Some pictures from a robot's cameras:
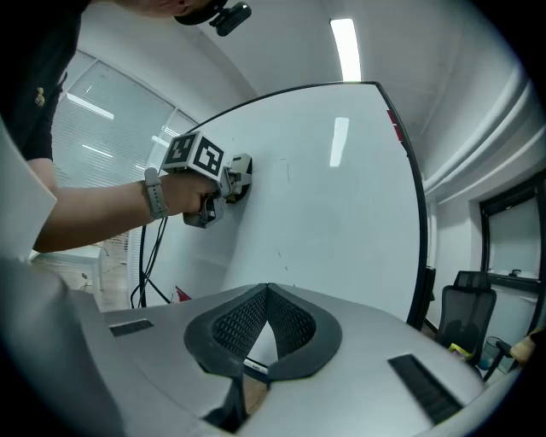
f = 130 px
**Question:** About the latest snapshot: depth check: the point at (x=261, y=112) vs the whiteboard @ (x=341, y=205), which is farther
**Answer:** The point at (x=261, y=112)

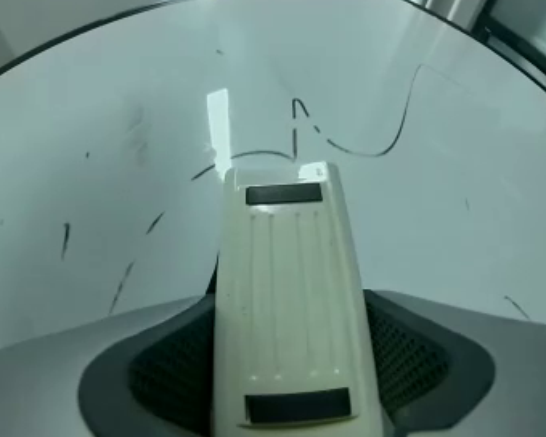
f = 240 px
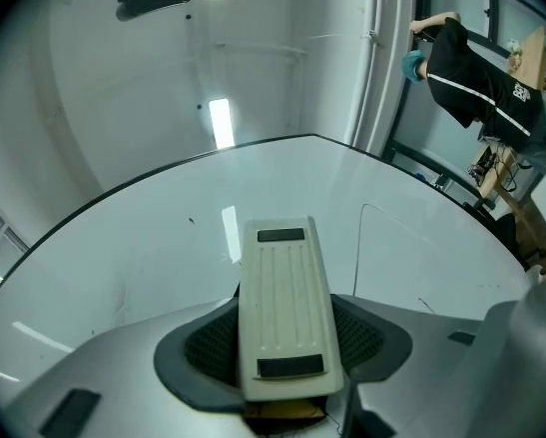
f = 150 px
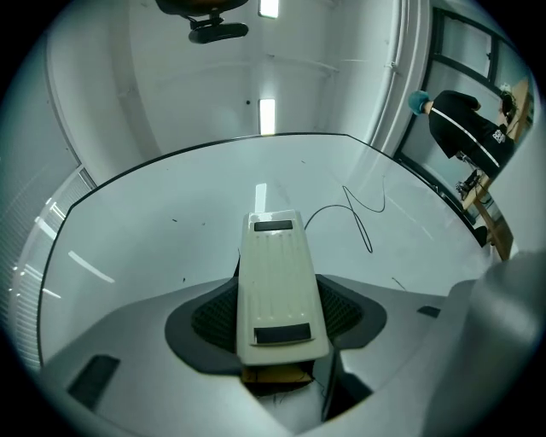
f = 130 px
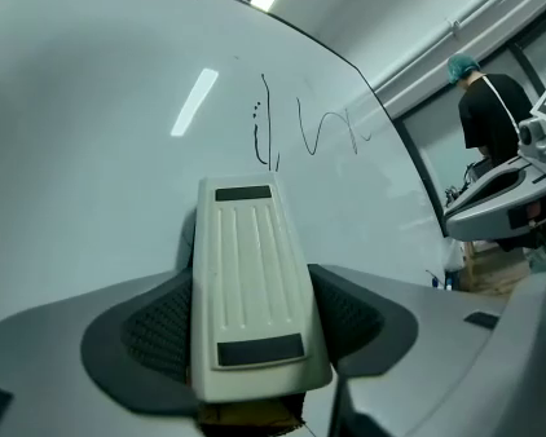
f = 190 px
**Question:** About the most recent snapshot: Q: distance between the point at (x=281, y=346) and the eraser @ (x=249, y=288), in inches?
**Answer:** 1.0 in

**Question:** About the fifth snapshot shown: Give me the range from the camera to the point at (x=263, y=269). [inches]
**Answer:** 3.3 in

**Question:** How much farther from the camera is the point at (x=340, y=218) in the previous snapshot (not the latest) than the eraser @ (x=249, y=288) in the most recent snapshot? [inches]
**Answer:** 3.5 in

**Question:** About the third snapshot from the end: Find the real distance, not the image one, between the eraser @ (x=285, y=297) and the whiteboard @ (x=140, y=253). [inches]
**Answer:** 5.9 in

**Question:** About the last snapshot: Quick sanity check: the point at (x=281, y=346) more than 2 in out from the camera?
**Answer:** Yes

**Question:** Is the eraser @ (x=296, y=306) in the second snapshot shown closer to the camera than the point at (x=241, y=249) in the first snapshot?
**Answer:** Yes

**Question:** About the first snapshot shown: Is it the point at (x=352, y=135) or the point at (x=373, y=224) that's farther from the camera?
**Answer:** The point at (x=352, y=135)

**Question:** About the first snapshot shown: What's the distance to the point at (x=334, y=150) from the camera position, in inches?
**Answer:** 10.1 in

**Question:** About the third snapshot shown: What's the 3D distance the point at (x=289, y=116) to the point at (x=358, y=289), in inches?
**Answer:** 101.4 in

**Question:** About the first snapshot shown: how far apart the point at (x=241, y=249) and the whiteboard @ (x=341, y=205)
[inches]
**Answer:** 9.9 in

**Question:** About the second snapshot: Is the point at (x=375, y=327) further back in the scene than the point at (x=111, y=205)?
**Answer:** No

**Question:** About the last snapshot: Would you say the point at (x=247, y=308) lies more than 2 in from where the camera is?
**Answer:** Yes

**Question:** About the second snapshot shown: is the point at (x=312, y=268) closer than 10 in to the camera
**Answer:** Yes

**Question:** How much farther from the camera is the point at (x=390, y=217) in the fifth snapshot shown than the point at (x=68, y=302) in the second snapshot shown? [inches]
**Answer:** 10.4 in

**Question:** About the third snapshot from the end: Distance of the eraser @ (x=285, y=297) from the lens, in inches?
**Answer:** 3.6 in

